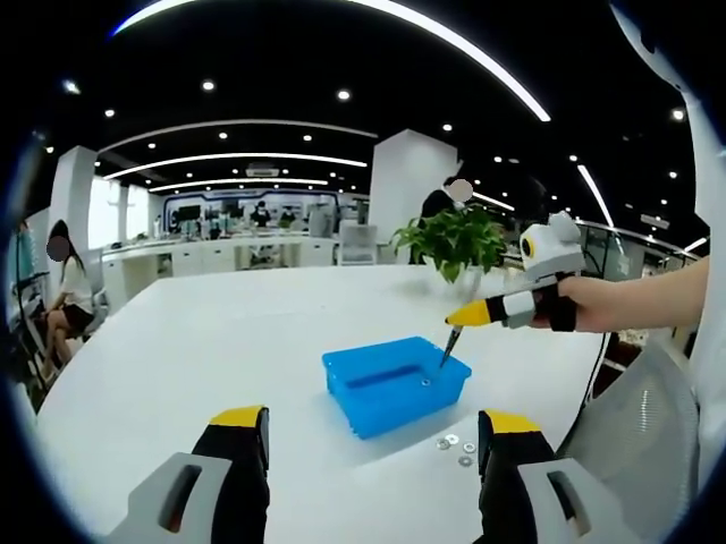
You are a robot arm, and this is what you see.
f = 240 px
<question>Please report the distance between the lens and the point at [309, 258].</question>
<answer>2.777 metres</answer>
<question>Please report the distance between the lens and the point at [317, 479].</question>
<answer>0.173 metres</answer>
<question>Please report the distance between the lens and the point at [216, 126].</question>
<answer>2.444 metres</answer>
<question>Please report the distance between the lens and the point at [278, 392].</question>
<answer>0.293 metres</answer>
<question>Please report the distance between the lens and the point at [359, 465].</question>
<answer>0.198 metres</answer>
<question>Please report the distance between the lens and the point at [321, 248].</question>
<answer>2.809 metres</answer>
